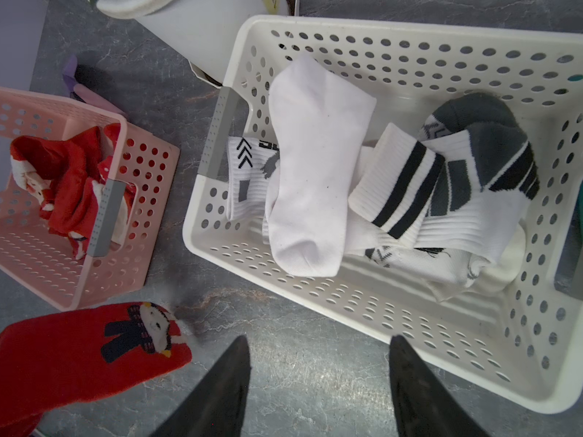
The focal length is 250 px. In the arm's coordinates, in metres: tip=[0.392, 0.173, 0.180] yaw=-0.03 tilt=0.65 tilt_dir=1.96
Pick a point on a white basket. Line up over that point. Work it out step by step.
White basket: pixel (420, 333)
Spot straight below the gripper: (363, 289)
Error right in the image ≈ 0.046 m
Error up in the image ≈ -0.022 m
Image right, in the arm's axes = (cos(yaw), sin(yaw)) = (cos(-0.03), sin(-0.03)) = (1.000, -0.030)
Image up, in the arm's axes = (-sin(yaw), cos(yaw)) = (0.030, 1.000)
Move = error right × image right + error up × image up = 0.046 × (1.000, -0.030) + (-0.022) × (0.030, 1.000) = (0.045, -0.023) m
Goal = tip + move = (0.392, 0.173) + (0.045, -0.023) = (0.437, 0.150) m
Length of the move = √(0.045² + (-0.023)²) = 0.051 m
Lined up to begin with (within 0.02 m)? 0.051 ≥ 0.02, so no
